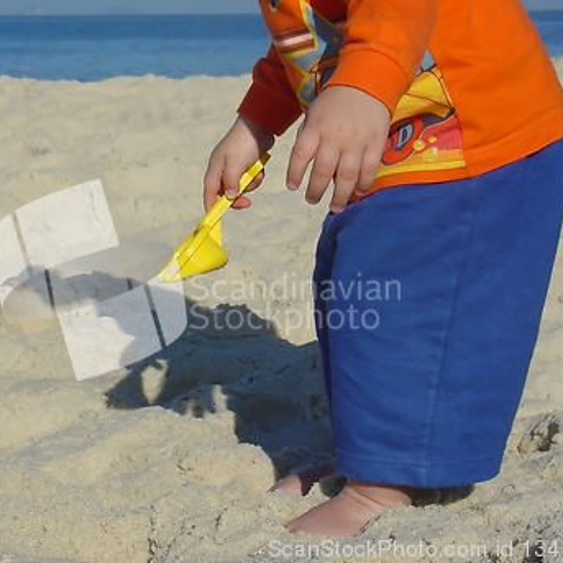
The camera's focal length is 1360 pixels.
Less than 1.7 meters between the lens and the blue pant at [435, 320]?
yep
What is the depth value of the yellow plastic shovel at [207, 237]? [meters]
1.406
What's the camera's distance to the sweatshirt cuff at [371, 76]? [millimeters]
1203
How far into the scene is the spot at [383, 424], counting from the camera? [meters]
1.363
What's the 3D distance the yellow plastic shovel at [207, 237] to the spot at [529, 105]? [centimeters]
34.6
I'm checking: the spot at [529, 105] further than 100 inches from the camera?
nope
